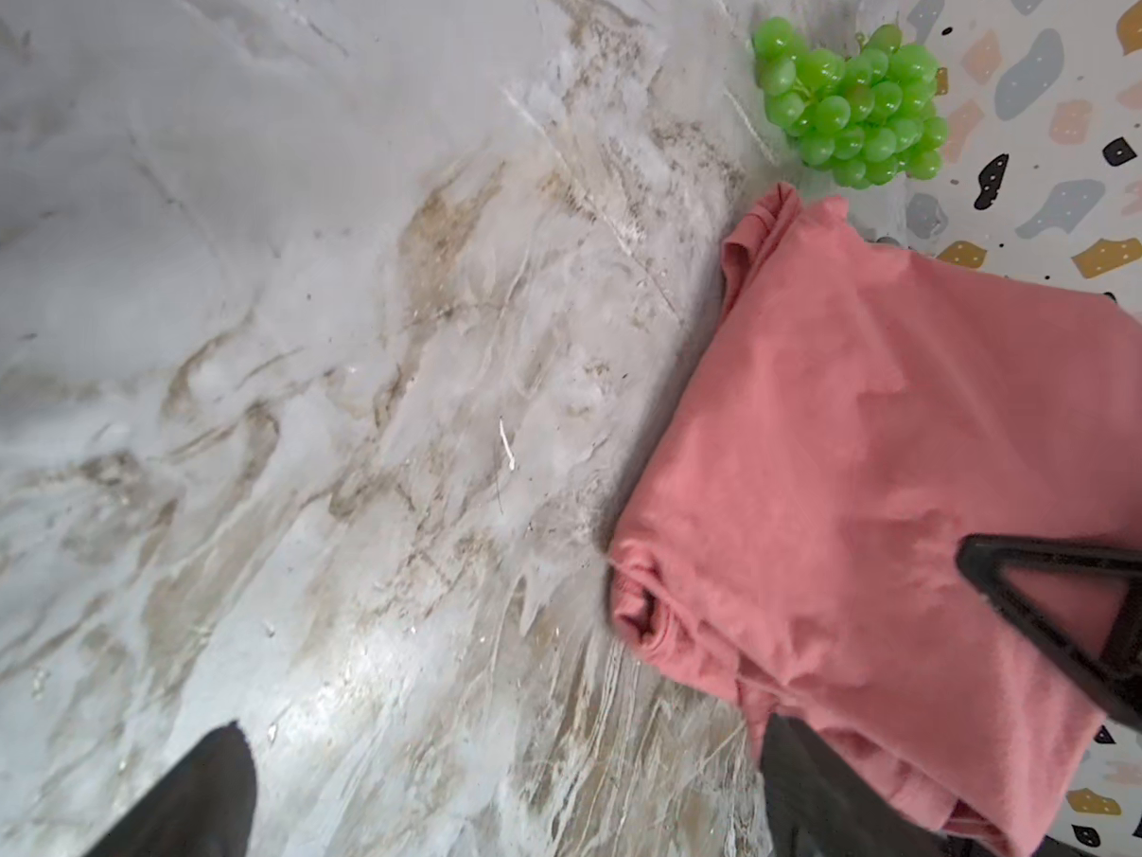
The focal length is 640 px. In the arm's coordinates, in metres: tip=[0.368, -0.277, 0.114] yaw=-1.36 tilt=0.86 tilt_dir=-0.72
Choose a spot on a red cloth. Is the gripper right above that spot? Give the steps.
Red cloth: pixel (917, 401)
Where the gripper would land: (243, 601)
Offset right in the image ≈ 0.276 m
Offset up in the image ≈ 0.047 m
Image right, in the arm's axes = (cos(yaw), sin(yaw)) = (cos(-1.36), sin(-1.36)) = (0.209, -0.978)
Image up, in the arm's axes = (-sin(yaw), cos(yaw)) = (0.978, 0.209)
Move = offset right * image right + offset up * image up = 0.276 * (0.209, -0.978) + 0.047 * (0.978, 0.209) = (0.104, -0.260) m
Target = tip + move = (0.368, -0.277) + (0.104, -0.260) = (0.472, -0.537) m
Length of the move = sqrt(0.104^2 + (-0.260)^2) = 0.280 m
Lined up (within 0.02 m)? 0.280 >= 0.02, so no
